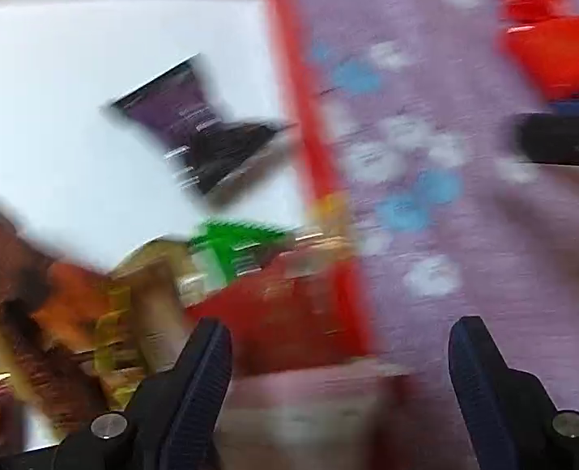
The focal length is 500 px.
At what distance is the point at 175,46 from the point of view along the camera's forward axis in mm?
208

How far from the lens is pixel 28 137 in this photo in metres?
0.180

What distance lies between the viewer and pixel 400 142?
228mm

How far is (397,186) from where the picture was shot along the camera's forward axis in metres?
0.220

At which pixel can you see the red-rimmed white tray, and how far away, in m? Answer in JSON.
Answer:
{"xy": [282, 57], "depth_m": 0.214}

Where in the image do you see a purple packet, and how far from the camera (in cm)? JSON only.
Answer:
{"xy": [201, 137], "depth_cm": 18.9}

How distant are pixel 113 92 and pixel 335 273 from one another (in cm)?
11.7

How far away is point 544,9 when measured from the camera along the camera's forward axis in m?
0.275

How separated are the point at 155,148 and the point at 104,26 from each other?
68mm

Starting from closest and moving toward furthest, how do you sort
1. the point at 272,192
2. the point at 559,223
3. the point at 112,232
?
the point at 112,232, the point at 272,192, the point at 559,223

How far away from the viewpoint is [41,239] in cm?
17.0

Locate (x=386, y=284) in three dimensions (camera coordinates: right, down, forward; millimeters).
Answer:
(40, 21, 204)

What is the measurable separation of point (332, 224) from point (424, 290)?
0.058 meters

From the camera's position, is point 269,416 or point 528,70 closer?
point 269,416

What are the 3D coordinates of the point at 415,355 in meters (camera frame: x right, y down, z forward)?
(0.050, 0.050, 0.196)

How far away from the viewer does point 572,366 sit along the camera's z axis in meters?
0.211

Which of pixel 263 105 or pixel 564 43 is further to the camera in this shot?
pixel 564 43

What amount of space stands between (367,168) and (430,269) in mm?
53

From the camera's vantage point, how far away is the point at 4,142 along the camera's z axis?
17.6cm
